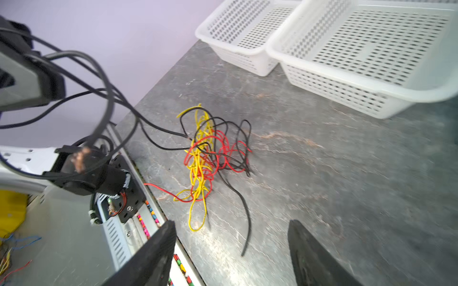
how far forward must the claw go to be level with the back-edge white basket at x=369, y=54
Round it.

31 centimetres ahead.

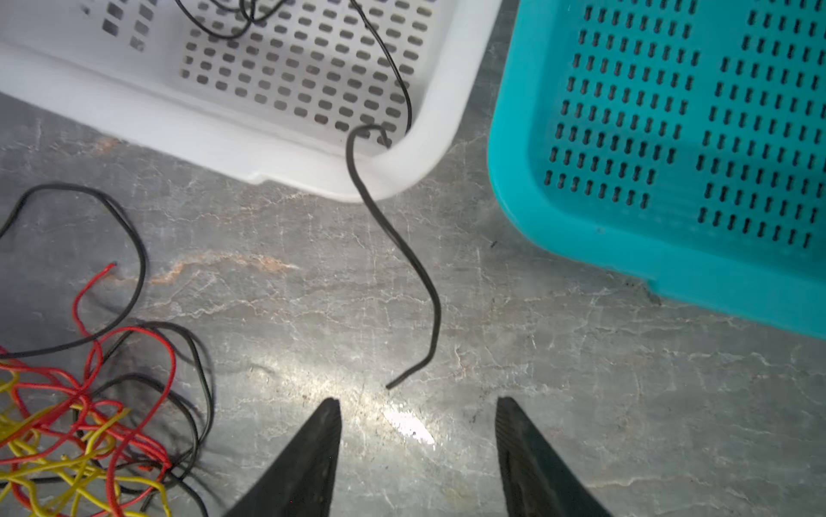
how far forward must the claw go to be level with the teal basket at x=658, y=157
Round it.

13 centimetres ahead.

